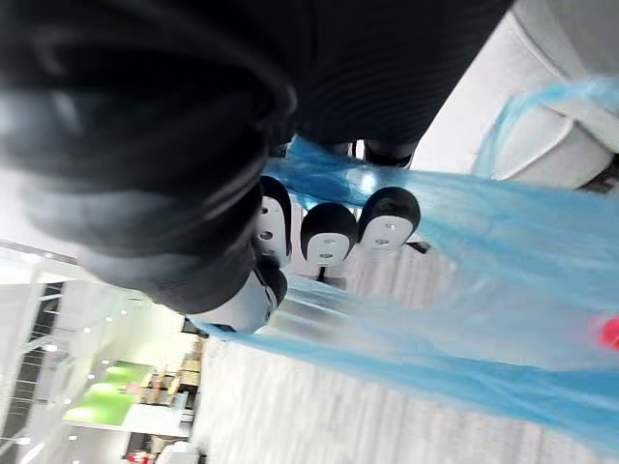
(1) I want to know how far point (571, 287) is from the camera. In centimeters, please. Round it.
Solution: It's roughly 22 cm from the lens.
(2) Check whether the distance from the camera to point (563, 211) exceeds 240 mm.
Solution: no
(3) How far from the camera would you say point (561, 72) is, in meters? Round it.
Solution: 0.35 m, roughly.
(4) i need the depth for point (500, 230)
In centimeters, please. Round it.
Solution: Estimated at 17 cm.
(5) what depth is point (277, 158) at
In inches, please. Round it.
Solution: About 4 in from the camera.
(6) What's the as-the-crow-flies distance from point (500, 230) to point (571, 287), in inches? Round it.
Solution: About 4 in.
